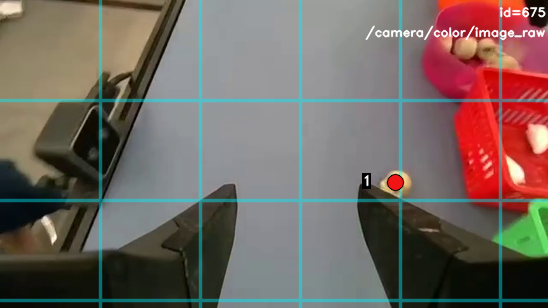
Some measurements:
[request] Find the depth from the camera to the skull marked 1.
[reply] ~21.8 cm
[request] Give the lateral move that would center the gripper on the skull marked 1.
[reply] right by 8.5 cm
